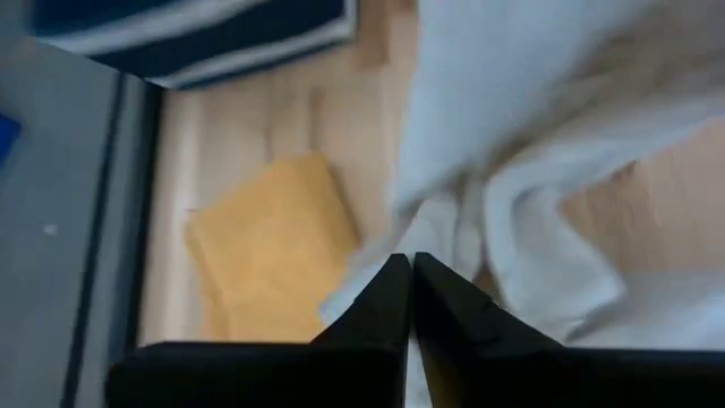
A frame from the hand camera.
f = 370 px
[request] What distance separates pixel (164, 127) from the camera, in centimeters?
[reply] 42.0
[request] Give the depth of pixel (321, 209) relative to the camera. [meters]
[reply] 0.307
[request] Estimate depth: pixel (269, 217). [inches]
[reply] 12.5
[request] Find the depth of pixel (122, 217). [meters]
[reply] 0.403
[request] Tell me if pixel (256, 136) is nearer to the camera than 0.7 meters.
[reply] Yep
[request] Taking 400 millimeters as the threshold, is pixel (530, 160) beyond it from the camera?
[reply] Nope
